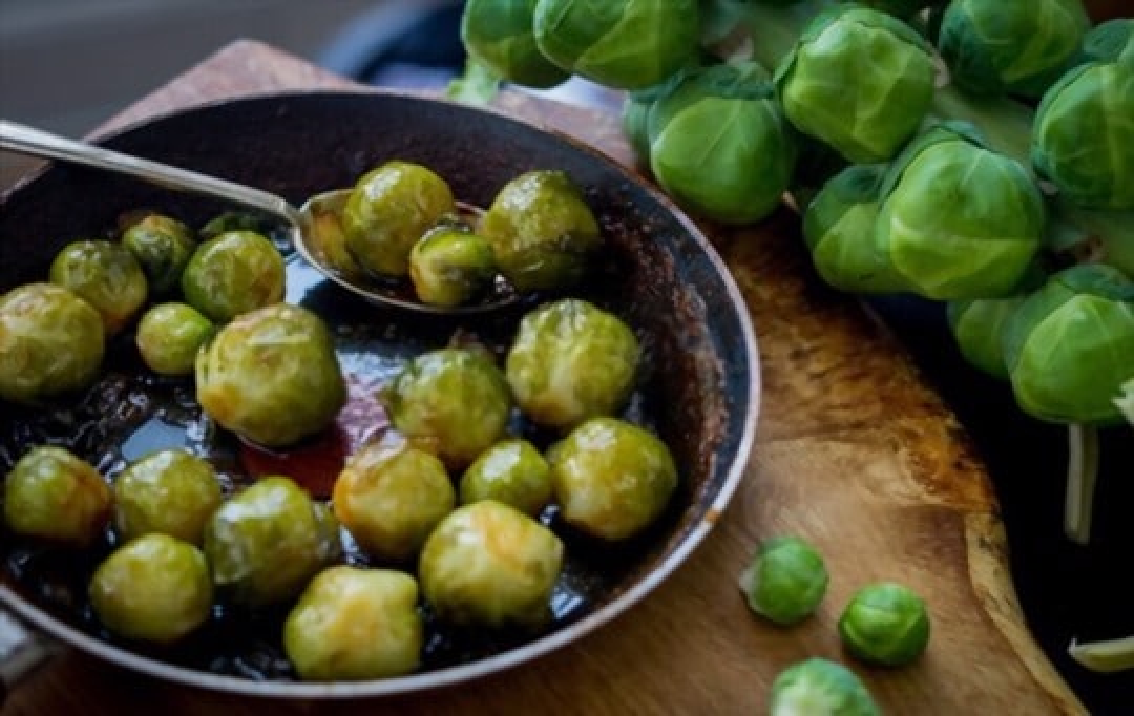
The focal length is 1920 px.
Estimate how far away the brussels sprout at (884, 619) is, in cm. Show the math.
Endpoints: (837, 624), (930, 624)
True span ≈ 2.4 cm
Span in the image = 930 − 837 = 93 px
Distance = focal length × true span / span in the image = 1920 × 2.4 / 93 = 49.5 cm
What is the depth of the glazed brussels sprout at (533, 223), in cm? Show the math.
Endpoints: (520, 174), (570, 284)
True span ≈ 3.5 cm
Span in the image = √((570 − 520)² + (284 − 174)²) = 121 px
Distance = focal length × true span / span in the image = 1920 × 3.5 / 121 = 55.5 cm
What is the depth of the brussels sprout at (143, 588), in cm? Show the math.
Endpoints: (88, 588), (213, 588)
True span ≈ 3.0 cm
Span in the image = 213 − 88 = 125 px
Distance = focal length × true span / span in the image = 1920 × 3.0 / 125 = 46.1 cm
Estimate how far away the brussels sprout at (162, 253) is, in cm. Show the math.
Endpoints: (137, 218), (177, 284)
True span ≈ 2.3 cm
Span in the image = √((177 − 137)² + (284 − 218)²) = 77 px
Distance = focal length × true span / span in the image = 1920 × 2.3 / 77 = 57.4 cm
